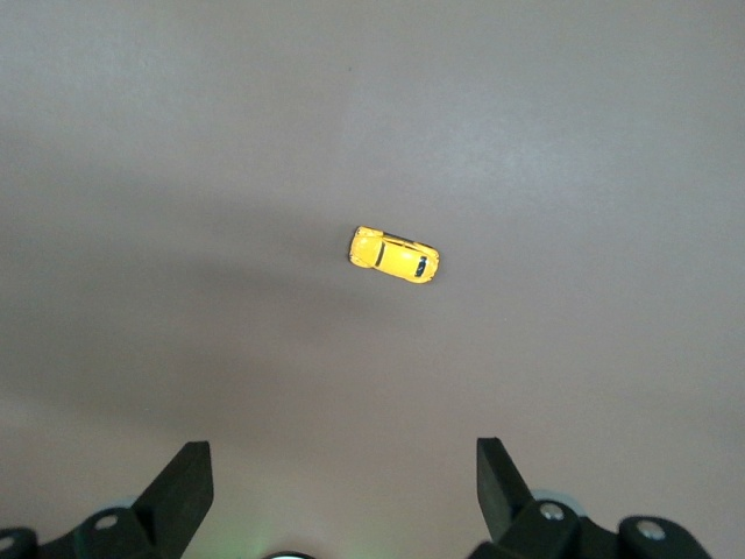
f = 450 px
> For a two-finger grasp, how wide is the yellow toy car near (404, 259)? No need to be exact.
Looks like 4 centimeters.
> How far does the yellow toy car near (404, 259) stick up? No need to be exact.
It's 4 centimeters tall.
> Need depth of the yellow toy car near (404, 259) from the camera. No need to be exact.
51 centimeters, roughly.
